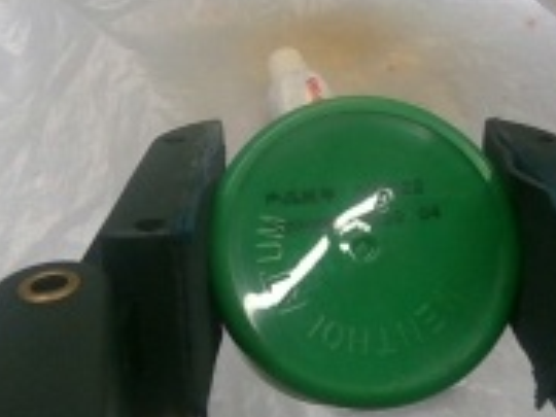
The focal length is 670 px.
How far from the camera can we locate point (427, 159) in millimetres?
91

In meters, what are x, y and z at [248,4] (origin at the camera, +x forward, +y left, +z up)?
(0.277, 0.012, 0.084)

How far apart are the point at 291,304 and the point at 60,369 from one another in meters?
0.034

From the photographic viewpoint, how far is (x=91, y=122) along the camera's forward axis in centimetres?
22.7

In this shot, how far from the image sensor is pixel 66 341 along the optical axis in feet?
0.216

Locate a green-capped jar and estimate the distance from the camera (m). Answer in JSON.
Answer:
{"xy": [362, 254], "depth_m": 0.090}

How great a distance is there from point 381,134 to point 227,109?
148mm

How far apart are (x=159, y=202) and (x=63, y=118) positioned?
0.515 ft

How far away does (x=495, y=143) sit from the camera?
0.099m

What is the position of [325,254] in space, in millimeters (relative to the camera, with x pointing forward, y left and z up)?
(90, -7, -6)

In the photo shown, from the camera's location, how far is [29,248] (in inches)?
7.80

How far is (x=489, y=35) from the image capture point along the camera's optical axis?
282mm

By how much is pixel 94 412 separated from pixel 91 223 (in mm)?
153

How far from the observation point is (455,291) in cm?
8.8

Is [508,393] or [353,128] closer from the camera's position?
[353,128]

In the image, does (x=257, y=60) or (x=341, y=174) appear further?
(x=257, y=60)

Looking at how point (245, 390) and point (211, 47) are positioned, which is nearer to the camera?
point (245, 390)

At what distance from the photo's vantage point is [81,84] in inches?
9.32
